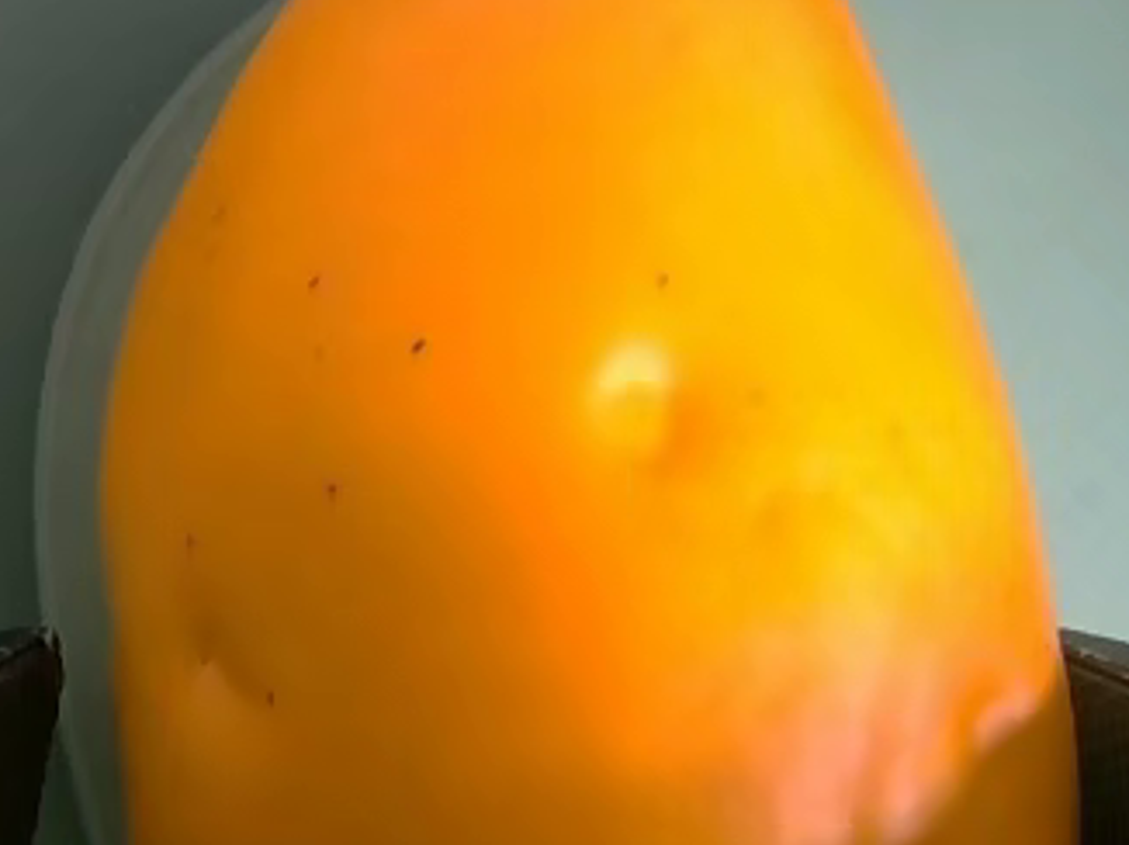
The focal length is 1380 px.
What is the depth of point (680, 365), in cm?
6.8
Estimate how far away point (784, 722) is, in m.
0.065
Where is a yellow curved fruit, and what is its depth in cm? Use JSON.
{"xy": [583, 580], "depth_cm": 6.5}
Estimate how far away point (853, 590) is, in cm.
6.8
